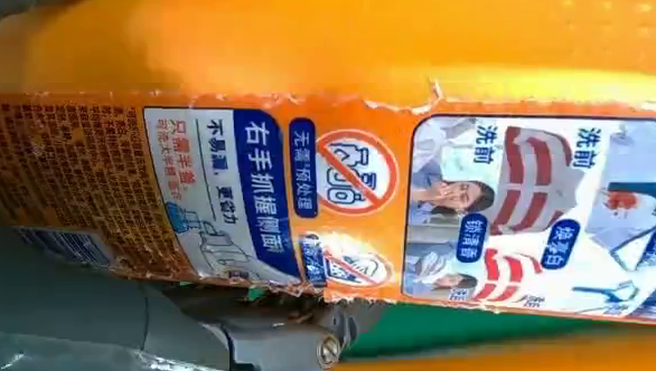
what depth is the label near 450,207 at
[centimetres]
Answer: 9.3 centimetres
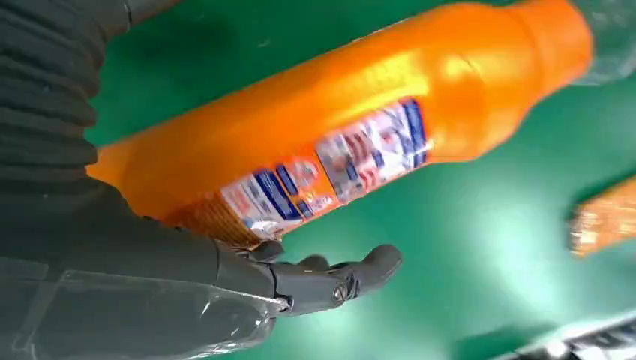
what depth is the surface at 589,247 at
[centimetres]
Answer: 38.8 centimetres
